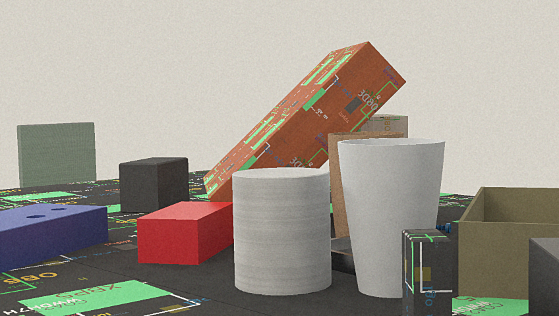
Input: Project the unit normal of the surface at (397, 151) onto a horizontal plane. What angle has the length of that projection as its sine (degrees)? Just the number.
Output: 85
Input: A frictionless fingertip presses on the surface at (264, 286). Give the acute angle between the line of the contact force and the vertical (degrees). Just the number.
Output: 90
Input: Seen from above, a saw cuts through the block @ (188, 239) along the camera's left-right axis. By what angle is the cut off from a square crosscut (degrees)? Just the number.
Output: 14
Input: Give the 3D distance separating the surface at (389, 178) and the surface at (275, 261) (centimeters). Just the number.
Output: 7.7
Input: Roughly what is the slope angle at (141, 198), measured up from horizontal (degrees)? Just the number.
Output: 90
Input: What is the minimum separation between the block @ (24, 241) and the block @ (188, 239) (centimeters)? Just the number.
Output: 5.7
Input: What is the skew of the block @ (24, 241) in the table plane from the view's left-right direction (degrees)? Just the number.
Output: 66
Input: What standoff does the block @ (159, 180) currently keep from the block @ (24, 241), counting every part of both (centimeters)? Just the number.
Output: 12.5
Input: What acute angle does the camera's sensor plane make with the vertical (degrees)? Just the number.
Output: 5
